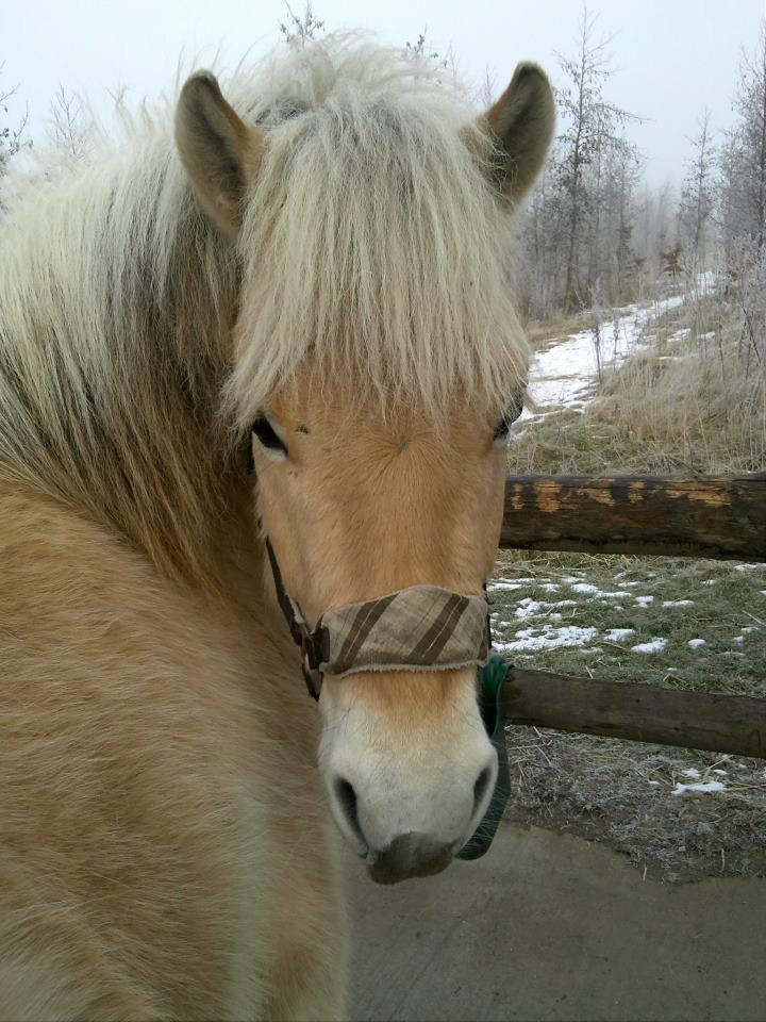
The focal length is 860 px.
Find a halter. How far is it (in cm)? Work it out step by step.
Pixel: (387, 632)
Opposite edges: (289, 630), (489, 635)
Apparent span = √((489 − 289)² + (635 − 630)²) = 200 px
Actual span ≈ 17.0 cm
Depth = focal length × actual span / apparent span = 860 × 17.0 / 200 = 73.1 cm
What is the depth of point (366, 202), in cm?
82.6
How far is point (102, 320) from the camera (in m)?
0.92
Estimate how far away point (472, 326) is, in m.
0.81
